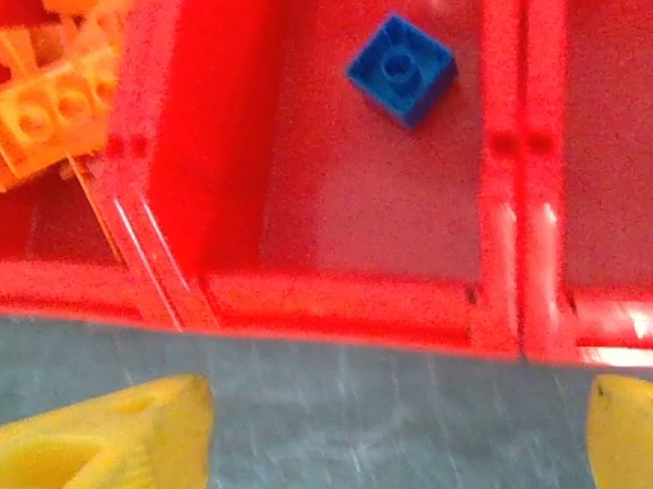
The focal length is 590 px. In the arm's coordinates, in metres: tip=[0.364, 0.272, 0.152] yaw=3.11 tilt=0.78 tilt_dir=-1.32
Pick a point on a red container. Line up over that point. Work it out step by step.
Red container: at (282, 209)
Where the gripper would land: (495, 375)
Offset right in the picture ≈ -0.085 m
Offset up in the picture ≈ 0.066 m
Picture right, in the arm's axes = (cos(yaw), sin(yaw)) = (cos(3.11), sin(3.11)) = (-1.000, 0.032)
Picture up, in the arm's axes = (-sin(yaw), cos(yaw)) = (-0.032, -1.000)
Move = offset right × picture right + offset up × picture up = -0.085 × (-1.000, 0.032) + 0.066 × (-0.032, -1.000) = (0.083, -0.069) m
New position = tip + move = (0.364, 0.272) + (0.083, -0.069) = (0.447, 0.203) m
Length of the move = √(0.083² + (-0.069)²) = 0.108 m
Lined up before the move (within 0.02 m)? 0.108 ≥ 0.02, so no
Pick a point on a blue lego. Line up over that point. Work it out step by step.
Blue lego: at (403, 71)
Where the gripper would land: (495, 375)
Offset right in the picture ≈ -0.028 m
Offset up in the picture ≈ 0.115 m
Picture right, in the arm's axes = (cos(yaw), sin(yaw)) = (cos(3.11), sin(3.11)) = (-1.000, 0.032)
Picture up, in the arm's axes = (-sin(yaw), cos(yaw)) = (-0.032, -1.000)
Move = offset right × picture right + offset up × picture up = -0.028 × (-1.000, 0.032) + 0.115 × (-0.032, -1.000) = (0.024, -0.116) m
New position = tip + move = (0.364, 0.272) + (0.024, -0.116) = (0.388, 0.156) m
Length of the move = √(0.024² + (-0.116)²) = 0.118 m
Lined up before the move (within 0.02 m)? 0.118 ≥ 0.02, so no
